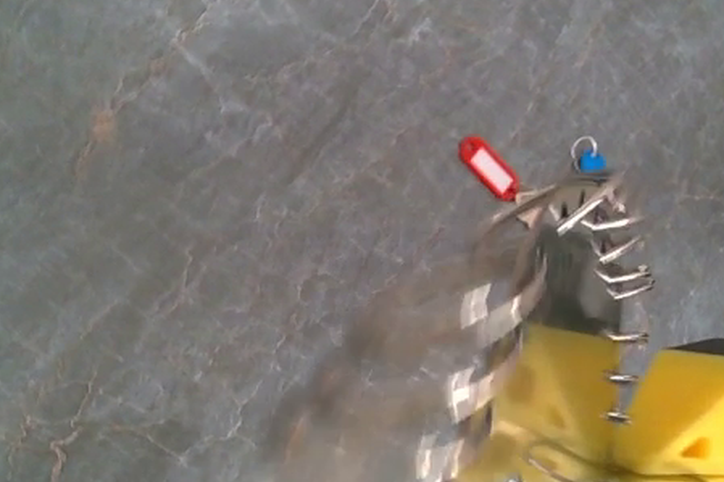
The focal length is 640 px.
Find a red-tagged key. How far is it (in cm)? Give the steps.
Location: (489, 168)
Opposite edges: (463, 139), (515, 196)
Size in the image = sqrt((515 - 463)^2 + (196 - 139)^2) = 77 px
Real size ≈ 5.0 cm
Distance from the camera = focal length * real size / size in the image = 640 * 5.0 / 77 = 41.6 cm
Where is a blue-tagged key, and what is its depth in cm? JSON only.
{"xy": [589, 163], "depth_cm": 44.3}
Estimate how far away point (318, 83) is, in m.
0.364
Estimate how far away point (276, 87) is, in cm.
35.2
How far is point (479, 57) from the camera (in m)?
0.423
